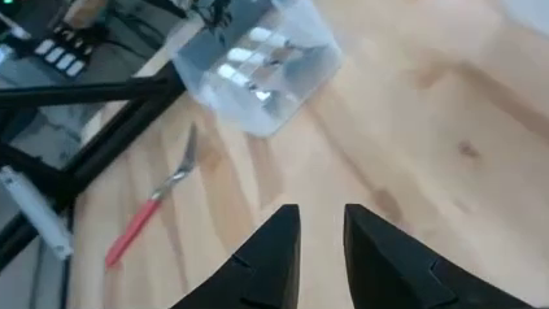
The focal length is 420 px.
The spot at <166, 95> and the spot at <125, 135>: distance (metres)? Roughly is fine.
Estimated: 0.09 m.

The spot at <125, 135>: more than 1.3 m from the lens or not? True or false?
false

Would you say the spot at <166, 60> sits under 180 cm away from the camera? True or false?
true

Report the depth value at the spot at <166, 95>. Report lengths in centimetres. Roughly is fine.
Somewhere near 61 cm.

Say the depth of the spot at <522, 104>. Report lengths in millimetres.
272 mm.

